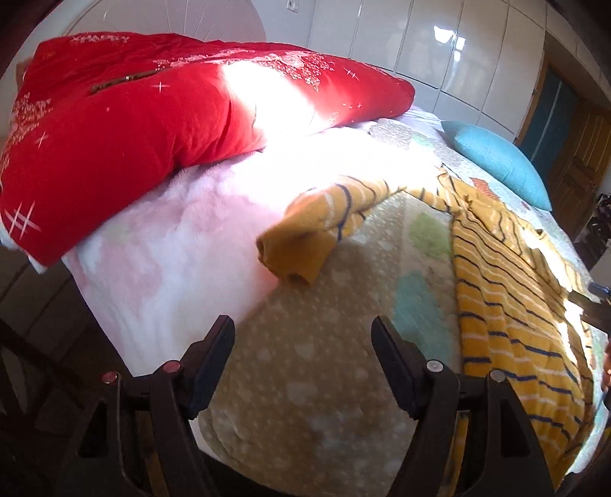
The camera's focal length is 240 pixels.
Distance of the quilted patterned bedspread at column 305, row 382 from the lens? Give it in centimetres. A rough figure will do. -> About 13 centimetres.
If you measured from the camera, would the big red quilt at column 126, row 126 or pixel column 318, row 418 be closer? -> It's pixel column 318, row 418.
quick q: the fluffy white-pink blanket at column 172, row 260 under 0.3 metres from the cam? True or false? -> true
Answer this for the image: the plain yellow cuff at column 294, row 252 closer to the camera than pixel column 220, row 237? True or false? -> true
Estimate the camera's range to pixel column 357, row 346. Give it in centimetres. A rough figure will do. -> About 14 centimetres from the camera.
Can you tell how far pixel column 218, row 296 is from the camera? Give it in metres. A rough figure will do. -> Depth: 0.16 metres.
